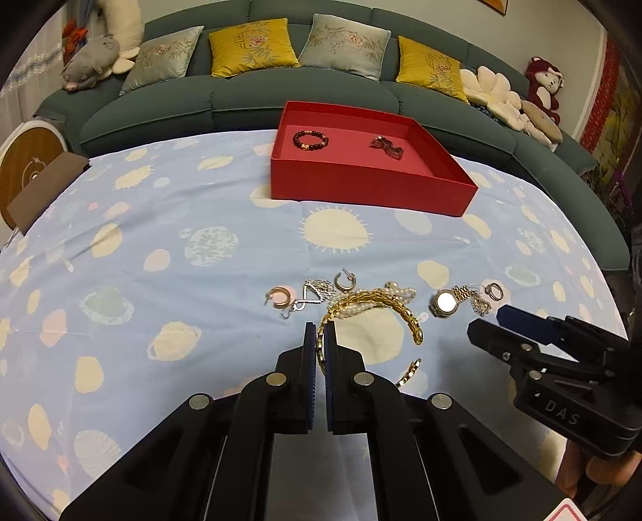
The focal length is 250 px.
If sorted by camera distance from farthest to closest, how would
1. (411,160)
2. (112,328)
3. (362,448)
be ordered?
1. (411,160)
2. (112,328)
3. (362,448)

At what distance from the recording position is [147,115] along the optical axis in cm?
63.8

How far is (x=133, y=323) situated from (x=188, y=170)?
221mm

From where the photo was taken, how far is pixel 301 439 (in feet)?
0.41

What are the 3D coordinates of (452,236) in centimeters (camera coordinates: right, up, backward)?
(15.0, 3.8, -25.8)

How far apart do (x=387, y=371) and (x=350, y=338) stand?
0.116 ft

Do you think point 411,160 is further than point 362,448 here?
Yes

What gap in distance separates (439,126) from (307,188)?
89.8cm

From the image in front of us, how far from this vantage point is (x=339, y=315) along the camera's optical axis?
179mm

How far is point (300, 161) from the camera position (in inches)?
8.68

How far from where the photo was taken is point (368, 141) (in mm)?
388

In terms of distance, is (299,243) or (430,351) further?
(299,243)

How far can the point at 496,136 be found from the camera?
84.0 centimetres

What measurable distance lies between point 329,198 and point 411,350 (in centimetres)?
17.3

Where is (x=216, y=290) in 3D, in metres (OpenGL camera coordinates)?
(-0.083, -0.016, -0.184)

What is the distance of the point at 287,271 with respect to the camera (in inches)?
7.97

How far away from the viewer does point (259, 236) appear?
222 millimetres
